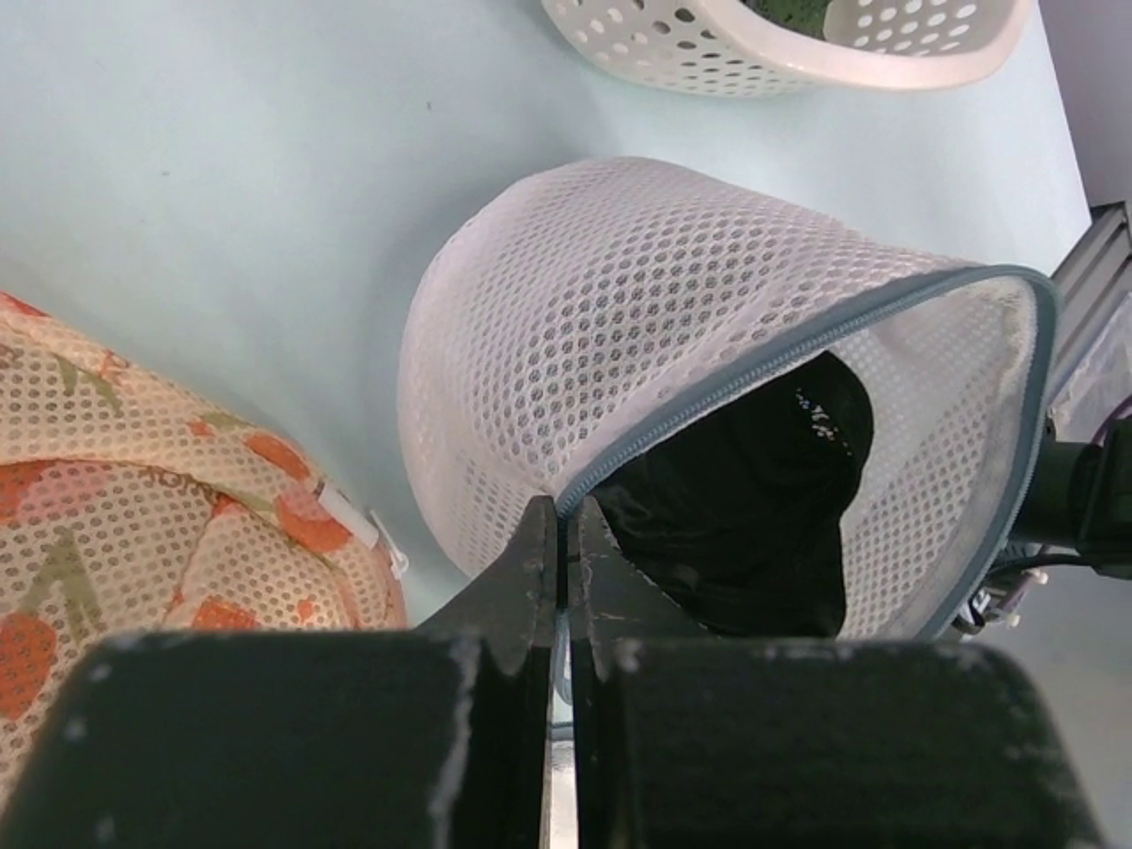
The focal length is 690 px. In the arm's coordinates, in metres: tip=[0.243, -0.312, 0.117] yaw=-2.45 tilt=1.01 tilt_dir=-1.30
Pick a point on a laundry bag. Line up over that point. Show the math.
Laundry bag: pixel (623, 299)
Going straight down, the gripper lands at: (397, 482)
Gap right in the picture ≈ 0.012 m
Gap up in the picture ≈ 0.046 m
Picture right, in the arm's axes = (cos(yaw), sin(yaw)) = (cos(-2.45), sin(-2.45)) = (-0.770, -0.638)
Picture up, in the arm's axes = (-sin(yaw), cos(yaw)) = (0.638, -0.770)
Move = gap right × picture right + gap up × picture up = 0.012 × (-0.770, -0.638) + 0.046 × (0.638, -0.770) = (0.020, -0.043) m
New position = tip + move = (0.243, -0.312) + (0.020, -0.043) = (0.263, -0.355) m
Distance to move = √(0.020² + (-0.043)²) = 0.047 m
Lined up already (within 0.02 m)? 0.047 ≥ 0.02, so no
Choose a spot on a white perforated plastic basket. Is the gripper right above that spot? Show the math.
White perforated plastic basket: pixel (917, 39)
Going straight down, the gripper lands at: (397, 482)
Gap right in the picture ≈ 0.228 m
Gap up in the picture ≈ 0.199 m
Picture right, in the arm's axes = (cos(yaw), sin(yaw)) = (cos(-2.45), sin(-2.45)) = (-0.770, -0.638)
Picture up, in the arm's axes = (-sin(yaw), cos(yaw)) = (0.638, -0.770)
Move = gap right × picture right + gap up × picture up = 0.228 × (-0.770, -0.638) + 0.199 × (0.638, -0.770) = (-0.049, -0.299) m
New position = tip + move = (0.243, -0.312) + (-0.049, -0.299) = (0.194, -0.611) m
Distance to move = √((-0.049)² + (-0.299)²) = 0.303 m
Lined up (within 0.02 m)? 0.303 ≥ 0.02, so no
